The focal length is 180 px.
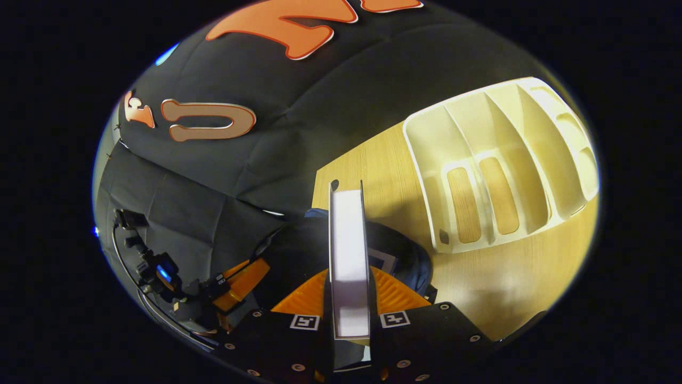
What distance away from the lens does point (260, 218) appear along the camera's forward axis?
0.828 m

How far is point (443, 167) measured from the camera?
1.092 feet

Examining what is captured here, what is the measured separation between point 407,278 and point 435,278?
0.060 m

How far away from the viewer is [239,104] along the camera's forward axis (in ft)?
1.081

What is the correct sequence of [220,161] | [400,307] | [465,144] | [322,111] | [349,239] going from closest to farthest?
[400,307]
[349,239]
[465,144]
[322,111]
[220,161]

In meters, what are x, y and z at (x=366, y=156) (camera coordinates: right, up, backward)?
(0.084, 0.152, -0.573)

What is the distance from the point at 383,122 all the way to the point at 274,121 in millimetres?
337

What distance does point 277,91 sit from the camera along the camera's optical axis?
0.323 metres

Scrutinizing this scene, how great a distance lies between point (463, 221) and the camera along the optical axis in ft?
0.909

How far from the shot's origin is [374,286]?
0.105 metres

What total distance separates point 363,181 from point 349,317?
476mm

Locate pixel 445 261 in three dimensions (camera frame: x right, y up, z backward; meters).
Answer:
(0.209, -0.151, -0.276)

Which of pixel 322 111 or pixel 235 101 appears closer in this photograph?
pixel 235 101

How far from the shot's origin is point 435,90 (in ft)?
1.092

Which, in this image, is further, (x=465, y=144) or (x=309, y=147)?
(x=309, y=147)

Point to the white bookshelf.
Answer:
[500, 159]

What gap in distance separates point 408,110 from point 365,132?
0.170 meters

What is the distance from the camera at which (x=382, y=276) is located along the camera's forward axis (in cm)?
11.9
